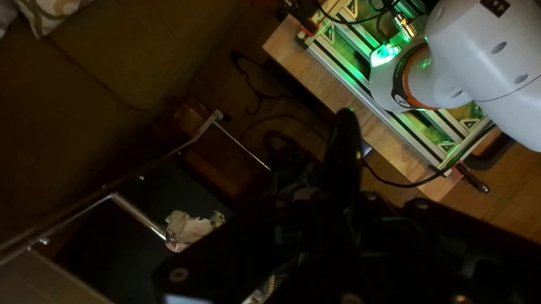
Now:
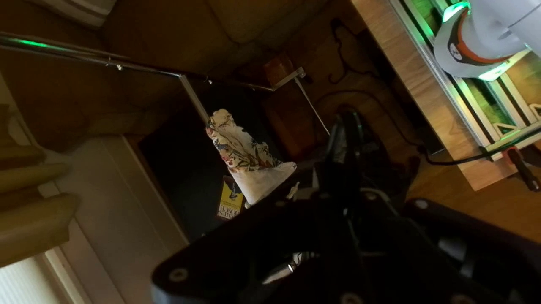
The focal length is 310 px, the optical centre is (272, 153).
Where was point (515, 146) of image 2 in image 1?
[460, 159]
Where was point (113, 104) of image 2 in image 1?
[5, 227]
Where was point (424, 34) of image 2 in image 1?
[355, 77]
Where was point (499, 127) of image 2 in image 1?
[442, 146]
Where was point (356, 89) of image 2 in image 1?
[275, 115]
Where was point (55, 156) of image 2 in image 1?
out of view
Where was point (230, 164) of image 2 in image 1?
hidden
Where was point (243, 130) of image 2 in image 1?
[200, 218]
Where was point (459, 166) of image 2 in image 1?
[418, 187]
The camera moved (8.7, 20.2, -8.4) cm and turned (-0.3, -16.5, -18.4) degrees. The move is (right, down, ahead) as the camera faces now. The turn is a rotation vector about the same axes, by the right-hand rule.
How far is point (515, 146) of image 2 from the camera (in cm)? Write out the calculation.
Match in image 1: (460, 159)
Lens distortion: small
Without the rotation = (460, 159) rotated by (0.3, 16.5, 18.4) degrees = (595, 250)
Shift in y = 250 - 146 = 104 px
Pixels from centre = 250 - 153 = 97 px
Depth = (focal length * move down - pixels from centre * move ahead) / shift = (310 * 20.2 - 97 * (-8.4)) / 104 = (6262 - (-814.8)) / 104 = 7076.8 / 104 = 68.0 cm
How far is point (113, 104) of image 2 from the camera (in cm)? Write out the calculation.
Match in image 1: (5, 227)
Lens distortion: small
Without the rotation = (5, 227) rotated by (0.3, 16.5, 18.4) degrees = (124, 153)
Shift in y = 153 - 104 = 49 px
Pixels from centre = 153 - 153 = 0 px
Depth = (focal length * move down - pixels from centre * move ahead) / shift = (310 * 20.2 - 0 * (-8.4)) / 49 = (6262 - 0) / 49 = 6262 / 49 = 127.8 cm
